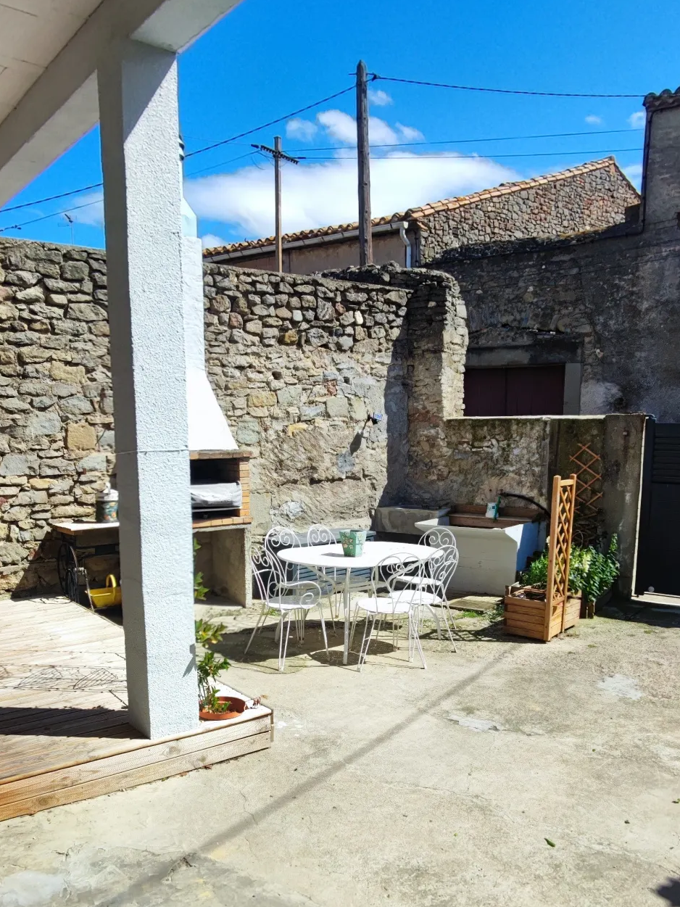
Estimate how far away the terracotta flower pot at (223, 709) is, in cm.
358.6
